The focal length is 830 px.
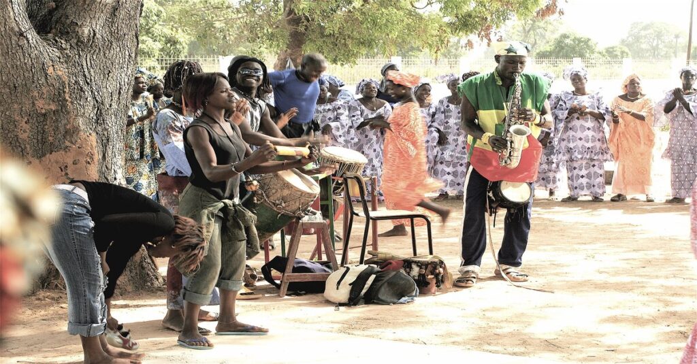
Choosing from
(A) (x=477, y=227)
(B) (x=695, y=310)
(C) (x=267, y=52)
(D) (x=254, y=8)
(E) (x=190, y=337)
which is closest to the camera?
(E) (x=190, y=337)

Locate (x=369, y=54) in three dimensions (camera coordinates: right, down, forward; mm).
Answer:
(494, -3042, 19750)

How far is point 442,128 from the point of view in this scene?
13.8 m

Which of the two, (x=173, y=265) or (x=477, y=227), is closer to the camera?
(x=173, y=265)

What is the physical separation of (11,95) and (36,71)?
0.76ft

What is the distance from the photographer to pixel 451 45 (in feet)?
193

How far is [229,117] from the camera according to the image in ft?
17.3

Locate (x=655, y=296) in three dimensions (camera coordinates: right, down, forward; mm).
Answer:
(2321, 866, 6289)

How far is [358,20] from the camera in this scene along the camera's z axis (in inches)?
677

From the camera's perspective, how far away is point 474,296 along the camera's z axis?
21.0ft

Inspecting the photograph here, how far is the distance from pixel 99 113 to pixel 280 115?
6.70 feet

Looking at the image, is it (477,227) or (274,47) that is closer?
(477,227)

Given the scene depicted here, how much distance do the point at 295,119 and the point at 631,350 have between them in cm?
418

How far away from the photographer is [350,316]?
572cm

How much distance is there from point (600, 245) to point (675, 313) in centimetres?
327

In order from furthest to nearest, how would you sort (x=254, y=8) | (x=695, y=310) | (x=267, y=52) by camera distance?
(x=267, y=52) > (x=254, y=8) > (x=695, y=310)

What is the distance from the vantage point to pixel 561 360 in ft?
15.1

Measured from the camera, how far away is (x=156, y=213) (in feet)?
13.6

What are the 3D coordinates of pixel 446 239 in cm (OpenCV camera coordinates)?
(113, 67, 965)

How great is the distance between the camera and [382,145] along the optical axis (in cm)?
1362

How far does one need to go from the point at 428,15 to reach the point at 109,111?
13.4 m

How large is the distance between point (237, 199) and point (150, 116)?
5540 millimetres

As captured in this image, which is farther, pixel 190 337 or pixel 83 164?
pixel 83 164
